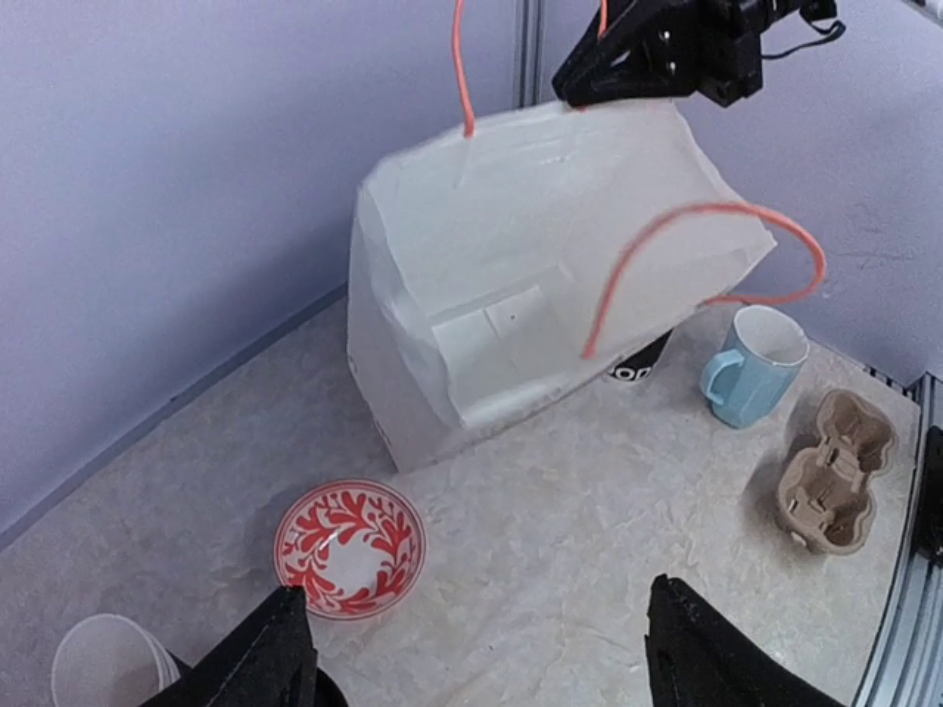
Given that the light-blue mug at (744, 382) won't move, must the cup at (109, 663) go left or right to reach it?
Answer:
Right.
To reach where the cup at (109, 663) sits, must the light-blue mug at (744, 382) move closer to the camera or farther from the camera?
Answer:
Closer.
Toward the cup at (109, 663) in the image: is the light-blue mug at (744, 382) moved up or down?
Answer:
Down.
